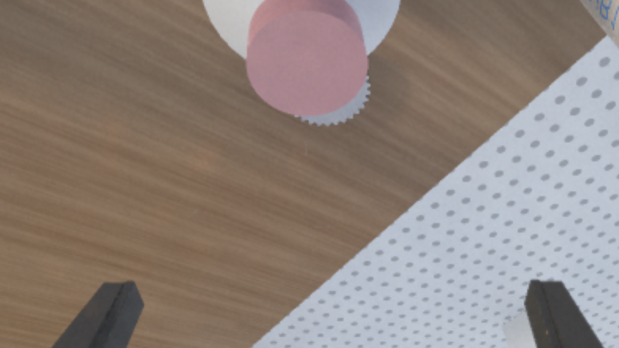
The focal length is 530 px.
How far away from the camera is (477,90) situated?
0.995ft

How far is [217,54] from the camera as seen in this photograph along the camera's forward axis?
0.28 meters

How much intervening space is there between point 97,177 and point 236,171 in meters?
0.08

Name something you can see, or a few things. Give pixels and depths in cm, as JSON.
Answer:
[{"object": "bottle", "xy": [301, 3], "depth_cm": 12.7}]

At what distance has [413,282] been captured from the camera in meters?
1.60

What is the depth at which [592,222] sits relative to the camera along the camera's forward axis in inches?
56.49

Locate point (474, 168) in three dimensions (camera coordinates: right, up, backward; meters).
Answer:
(0.405, 0.014, -1.274)

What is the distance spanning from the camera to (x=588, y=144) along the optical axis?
1.23 metres

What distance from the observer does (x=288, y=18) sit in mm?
125

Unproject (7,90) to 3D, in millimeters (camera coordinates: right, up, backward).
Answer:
(-155, 42, -298)

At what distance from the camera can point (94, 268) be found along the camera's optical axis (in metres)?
0.40

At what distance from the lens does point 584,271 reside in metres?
1.60

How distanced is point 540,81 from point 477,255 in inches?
51.49
